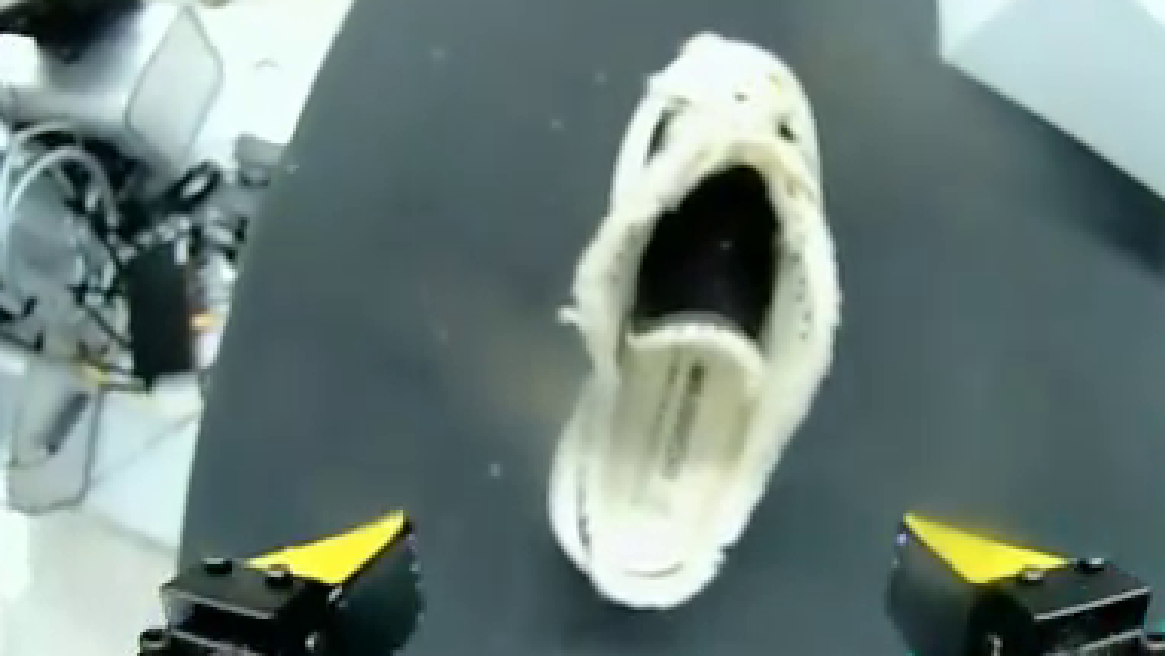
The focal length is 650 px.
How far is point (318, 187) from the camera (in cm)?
28.4
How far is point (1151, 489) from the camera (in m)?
0.372
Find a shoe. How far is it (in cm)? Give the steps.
Pixel: (702, 312)
Edges: (574, 284), (824, 375)
Apparent span = sqrt((824 - 574)^2 + (375 - 284)^2) = 266 px
Physical span ≈ 9.3 cm
Depth = focal length * physical span / apparent span = 650 * 9.3 / 266 = 22.7 cm
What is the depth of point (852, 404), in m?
0.325
